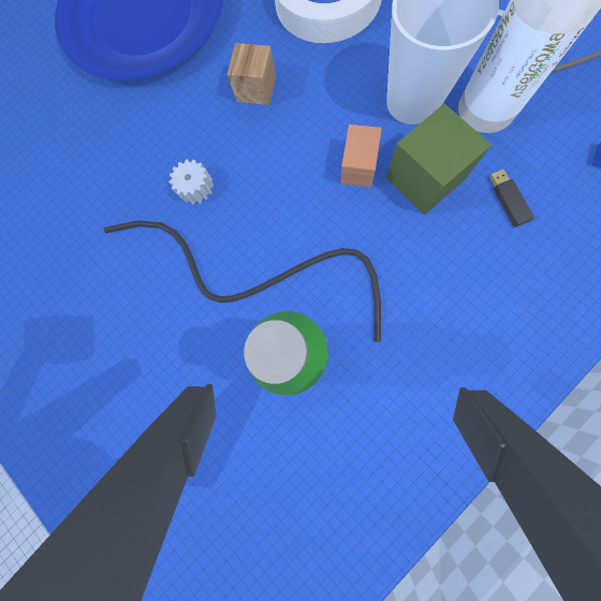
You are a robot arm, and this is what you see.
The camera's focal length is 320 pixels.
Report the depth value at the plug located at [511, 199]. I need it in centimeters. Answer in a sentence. The distance from the camera to the plug located at [511, 199] is 28.7 cm.
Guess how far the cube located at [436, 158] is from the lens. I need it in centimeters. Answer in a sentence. The z-distance from the camera to the cube located at [436, 158] is 25.4 cm.
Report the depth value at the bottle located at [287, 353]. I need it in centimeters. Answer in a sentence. From the lens, the bottle located at [287, 353] is about 15.3 cm away.
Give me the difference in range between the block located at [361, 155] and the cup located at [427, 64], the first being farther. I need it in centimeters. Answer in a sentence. The front-to-back separation from the cup located at [427, 64] back to the block located at [361, 155] is 4.1 cm.
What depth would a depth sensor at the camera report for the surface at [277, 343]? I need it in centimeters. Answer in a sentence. From the viewpoint of this photo, the surface at [277, 343] is 15.5 cm away.
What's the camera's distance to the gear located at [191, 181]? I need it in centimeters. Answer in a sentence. The camera is separated from the gear located at [191, 181] by 30.6 cm.
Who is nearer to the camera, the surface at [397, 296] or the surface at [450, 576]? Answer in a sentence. Looking at the surface at [397, 296] and the surface at [450, 576], the camera sits closer to the surface at [397, 296].
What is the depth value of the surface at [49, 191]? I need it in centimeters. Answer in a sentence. The depth of the surface at [49, 191] is 34.0 cm.
